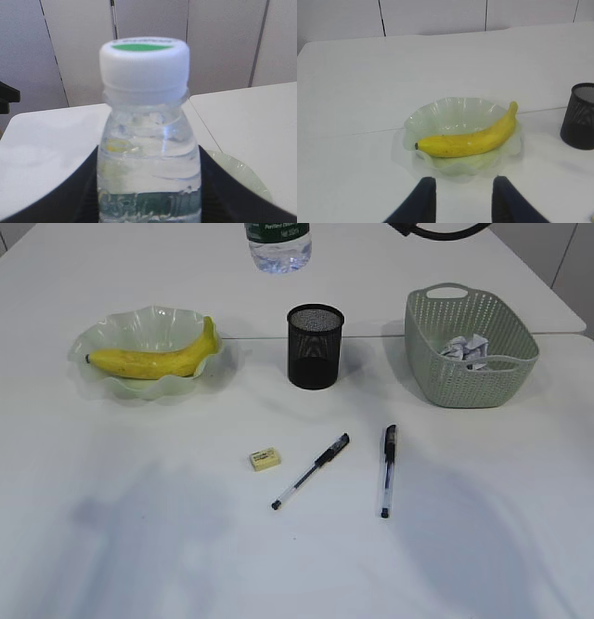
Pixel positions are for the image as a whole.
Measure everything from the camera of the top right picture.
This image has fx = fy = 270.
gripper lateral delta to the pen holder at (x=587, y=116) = 0.227 m right
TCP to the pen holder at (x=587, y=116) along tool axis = 0.368 m
